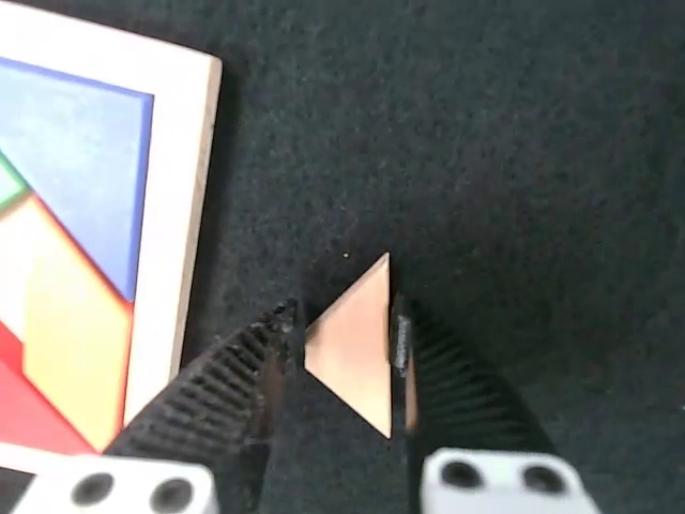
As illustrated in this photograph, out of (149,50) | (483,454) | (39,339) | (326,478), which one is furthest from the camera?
(326,478)

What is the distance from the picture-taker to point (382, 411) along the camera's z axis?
14.0 cm

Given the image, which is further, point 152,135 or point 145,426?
point 152,135

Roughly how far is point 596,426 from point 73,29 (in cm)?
17.0

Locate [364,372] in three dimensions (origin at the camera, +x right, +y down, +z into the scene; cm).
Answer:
(0.8, 3.4, 13.5)

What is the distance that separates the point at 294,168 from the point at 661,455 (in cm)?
13.7

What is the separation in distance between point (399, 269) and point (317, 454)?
2.67 inches

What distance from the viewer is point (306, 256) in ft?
0.42

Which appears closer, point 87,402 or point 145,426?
point 145,426

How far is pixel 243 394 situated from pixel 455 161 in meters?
0.07

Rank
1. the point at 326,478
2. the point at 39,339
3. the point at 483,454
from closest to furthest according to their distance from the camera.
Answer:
the point at 483,454
the point at 39,339
the point at 326,478

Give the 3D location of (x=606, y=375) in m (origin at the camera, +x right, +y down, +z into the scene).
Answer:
(0.076, 0.036, 0.138)

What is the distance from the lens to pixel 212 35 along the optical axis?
10.9 cm

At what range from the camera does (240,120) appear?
115mm

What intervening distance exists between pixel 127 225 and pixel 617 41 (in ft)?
0.39

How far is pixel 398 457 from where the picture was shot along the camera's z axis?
0.15 meters

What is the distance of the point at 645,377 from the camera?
0.450 feet

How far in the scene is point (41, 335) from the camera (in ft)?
0.43

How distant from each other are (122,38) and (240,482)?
0.09m

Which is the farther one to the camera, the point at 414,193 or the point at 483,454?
the point at 414,193

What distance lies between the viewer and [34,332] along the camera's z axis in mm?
132

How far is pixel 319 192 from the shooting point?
0.12 m

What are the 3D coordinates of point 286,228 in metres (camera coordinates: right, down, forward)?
(-0.013, -0.005, 0.125)
